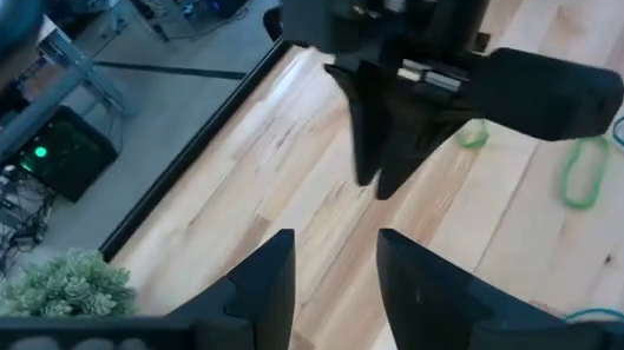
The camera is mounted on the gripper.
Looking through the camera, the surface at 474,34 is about 7.4 in away.
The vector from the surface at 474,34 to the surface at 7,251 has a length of 129.9 in.
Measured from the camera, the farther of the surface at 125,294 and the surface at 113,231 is the surface at 113,231.
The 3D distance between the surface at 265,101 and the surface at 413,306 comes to 22.3 in.
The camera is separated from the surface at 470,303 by 2.5 in.
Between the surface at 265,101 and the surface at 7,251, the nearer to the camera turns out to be the surface at 265,101.
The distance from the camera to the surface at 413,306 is 3.2 in.
